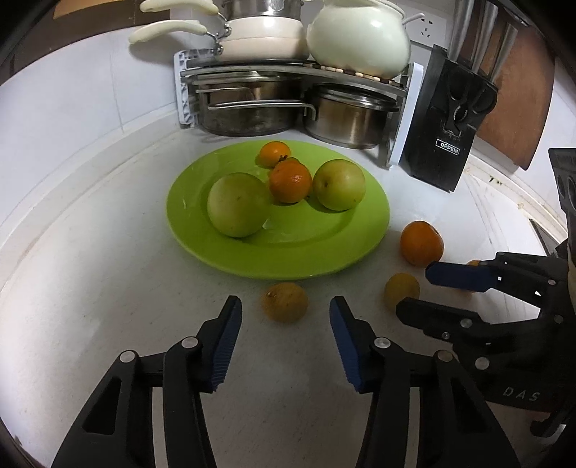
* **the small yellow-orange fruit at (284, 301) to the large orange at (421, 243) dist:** 11.9 centimeters
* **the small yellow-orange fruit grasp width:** 2.9 centimeters
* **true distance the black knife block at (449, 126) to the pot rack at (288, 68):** 24.3 centimeters
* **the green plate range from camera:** 16.2 centimeters
